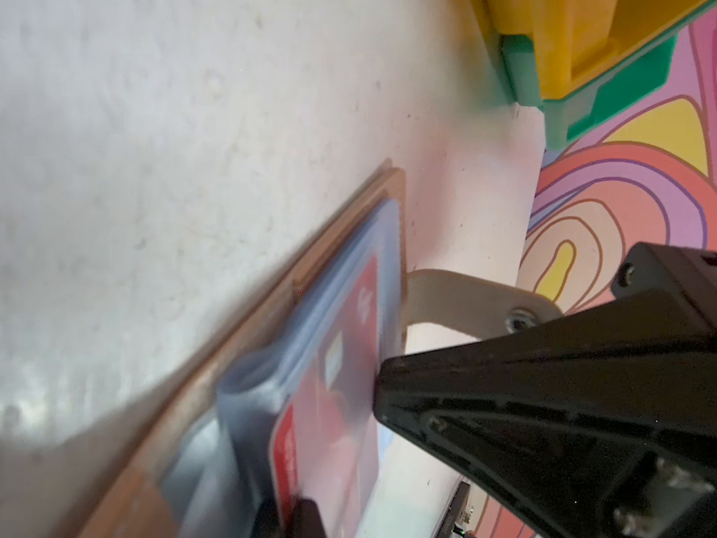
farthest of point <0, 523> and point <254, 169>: point <254, 169>
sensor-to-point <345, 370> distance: 4.2 in
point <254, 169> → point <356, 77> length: 1.5 in
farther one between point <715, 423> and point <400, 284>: point <400, 284>
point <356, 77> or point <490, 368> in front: point <356, 77>
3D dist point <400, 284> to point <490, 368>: 1.4 in
